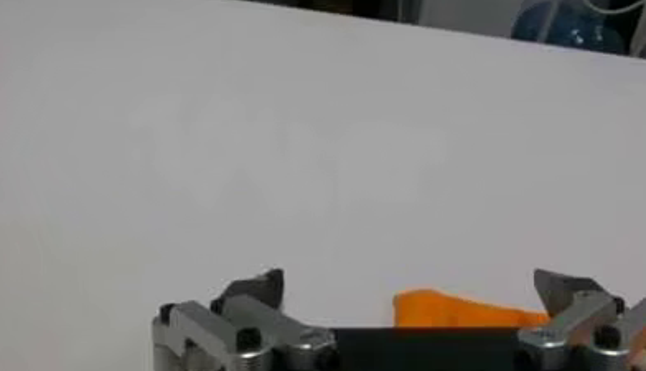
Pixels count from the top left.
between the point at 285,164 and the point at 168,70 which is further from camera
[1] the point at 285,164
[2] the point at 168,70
[2]
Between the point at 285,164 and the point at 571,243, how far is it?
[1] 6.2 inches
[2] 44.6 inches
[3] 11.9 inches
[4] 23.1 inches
[1]
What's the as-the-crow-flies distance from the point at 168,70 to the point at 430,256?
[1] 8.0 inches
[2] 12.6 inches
[1]
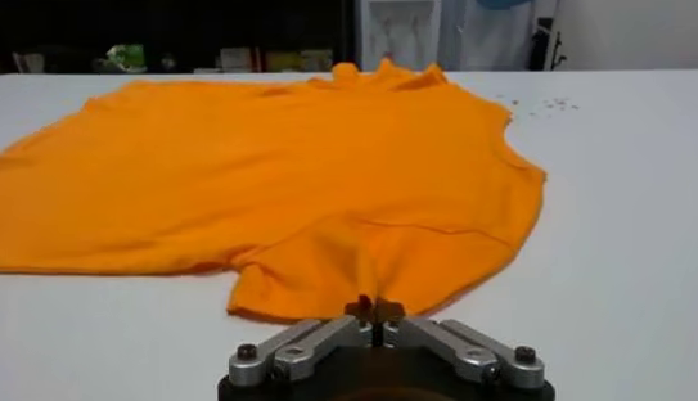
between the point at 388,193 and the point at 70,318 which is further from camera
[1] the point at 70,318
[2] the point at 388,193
[2]
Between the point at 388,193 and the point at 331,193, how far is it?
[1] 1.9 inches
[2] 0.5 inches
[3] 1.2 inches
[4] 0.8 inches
[1]
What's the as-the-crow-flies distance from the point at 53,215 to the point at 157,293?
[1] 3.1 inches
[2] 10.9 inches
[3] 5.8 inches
[3]
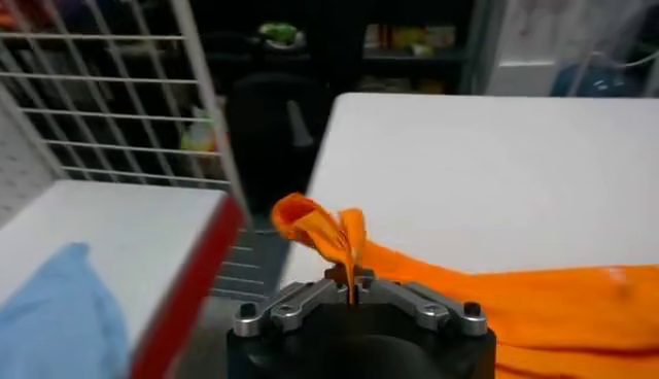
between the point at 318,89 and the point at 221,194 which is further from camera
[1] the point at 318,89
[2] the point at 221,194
[1]
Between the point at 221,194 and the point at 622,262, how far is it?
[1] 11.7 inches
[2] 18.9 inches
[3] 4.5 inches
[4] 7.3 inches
[2]
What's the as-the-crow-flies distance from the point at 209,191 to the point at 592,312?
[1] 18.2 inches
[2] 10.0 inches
[1]
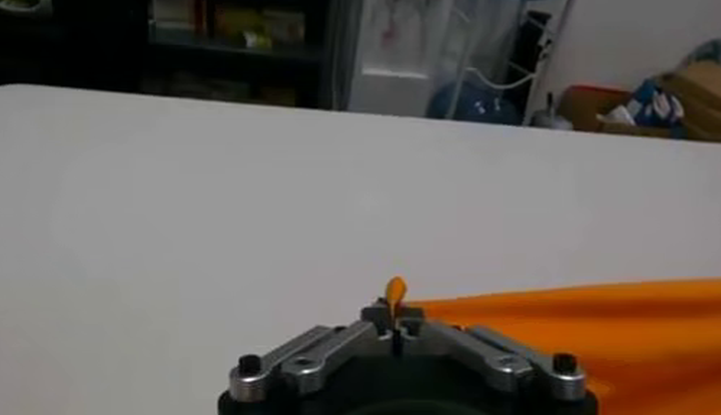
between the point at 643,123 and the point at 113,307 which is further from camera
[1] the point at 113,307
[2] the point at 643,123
[2]
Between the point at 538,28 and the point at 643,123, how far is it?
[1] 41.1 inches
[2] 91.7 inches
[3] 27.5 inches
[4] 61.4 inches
[3]
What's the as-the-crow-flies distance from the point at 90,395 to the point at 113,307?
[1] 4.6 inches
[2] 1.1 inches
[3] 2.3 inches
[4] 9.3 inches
[3]
